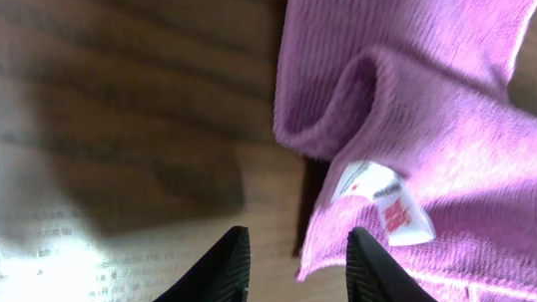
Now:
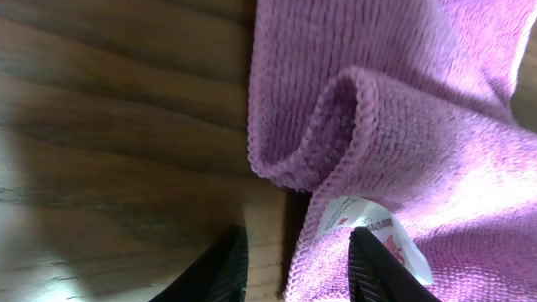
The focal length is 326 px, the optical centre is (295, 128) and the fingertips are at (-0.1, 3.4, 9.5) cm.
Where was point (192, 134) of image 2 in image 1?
[225, 102]
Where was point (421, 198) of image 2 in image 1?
[426, 167]
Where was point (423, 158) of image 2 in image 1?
[430, 130]
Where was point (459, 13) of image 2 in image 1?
[466, 2]
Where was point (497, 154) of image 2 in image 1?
[494, 130]
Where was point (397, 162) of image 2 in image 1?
[408, 133]
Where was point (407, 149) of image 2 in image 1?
[417, 121]
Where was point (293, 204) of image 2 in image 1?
[313, 167]
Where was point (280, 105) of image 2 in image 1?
[306, 79]
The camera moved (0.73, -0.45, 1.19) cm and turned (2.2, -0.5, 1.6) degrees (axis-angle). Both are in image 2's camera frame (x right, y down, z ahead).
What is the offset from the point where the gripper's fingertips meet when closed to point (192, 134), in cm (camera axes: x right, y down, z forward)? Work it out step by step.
Same point in image 1: (225, 102)
Lens distortion: small
Without the rotation = (225, 102) rotated by (-2.2, 0.5, -1.6) degrees = (228, 117)
Parallax in x = 228 - 192 = 36 px
Pixels from centre = 228 - 295 = -67 px
Depth = (focal length * move right - pixels from centre * move ahead) / parallax = (326 * 0.73 - (-67) * 1.19) / 36 = (237.98 - (-79.73)) / 36 = 317.71 / 36 = 8.8 cm
Right of the camera = (x - centre x) * depth / focal length = (192 - 295) * 8.8 / 326 = -2.8 cm
Down from the camera = (y - centre y) * depth / focal length = (134 - 128) * 8.8 / 326 = 0.2 cm
Offset = (right, down, depth) - fingertips = (-2.8, 0.2, 8.8) - (-0.1, 3.4, 9.5) = (-2.7, -3.2, -0.7) cm
Between the fingers? no
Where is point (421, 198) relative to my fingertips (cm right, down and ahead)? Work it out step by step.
Same point in image 1: (426, 167)
Lens distortion: small
Without the rotation = (426, 167) rotated by (-2.2, 0.5, -1.6) degrees = (431, 176)
Parallax in y = 176 - 198 = -22 px
Pixels from centre = 176 - 128 = 48 px
Depth = (focal length * move down - pixels from centre * move ahead) / parallax = (326 * (-0.45) - 48 * 1.19) / (-22) = (-146.7 - 57.12) / (-22) = -203.82 / (-22) = 9.3 cm
Right of the camera = (x - centre x) * depth / focal length = (421 - 295) * 9.3 / 326 = 3.6 cm
Down from the camera = (y - centre y) * depth / focal length = (198 - 128) * 9.3 / 326 = 2.0 cm
Offset = (right, down, depth) - fingertips = (3.6, 2.0, 9.3) - (-0.1, 3.4, 9.5) = (3.7, -1.4, -0.2) cm
Between the fingers? maybe
